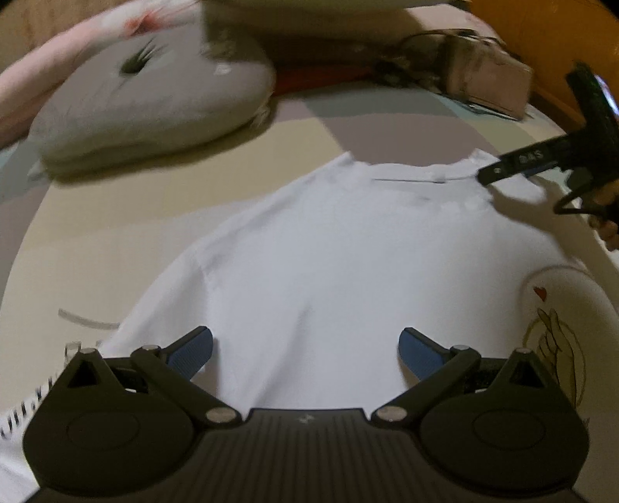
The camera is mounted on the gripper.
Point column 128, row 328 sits 14.2 cm from the camera.
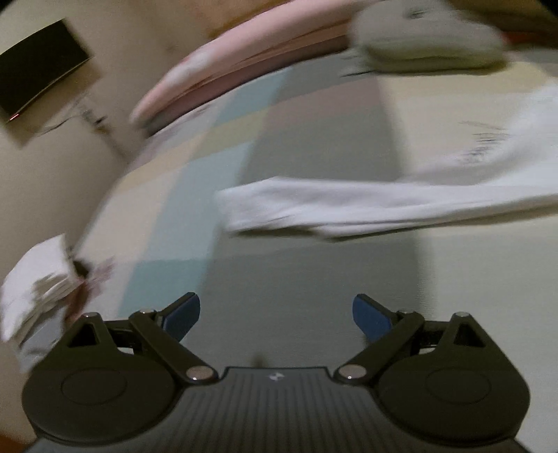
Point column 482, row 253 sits 15.5 cm from the camera.
